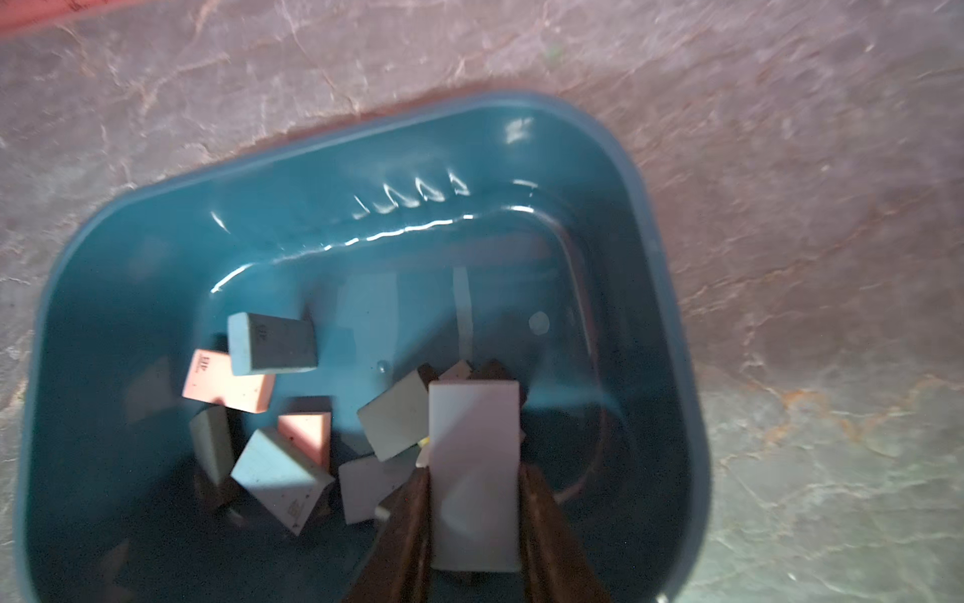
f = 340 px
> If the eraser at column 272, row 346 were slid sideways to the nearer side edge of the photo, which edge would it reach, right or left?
left
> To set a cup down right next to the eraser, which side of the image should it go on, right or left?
left
